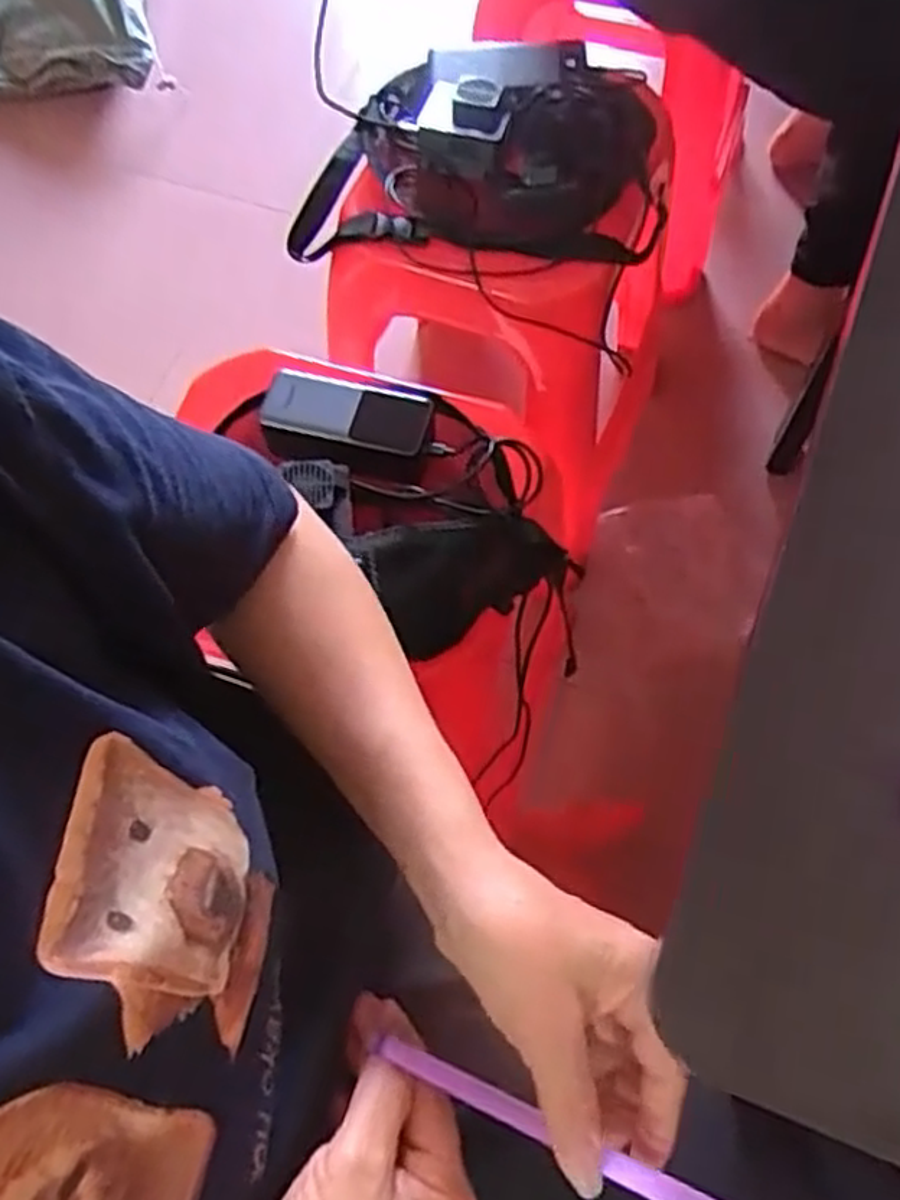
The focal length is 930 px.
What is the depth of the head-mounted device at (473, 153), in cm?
88.1
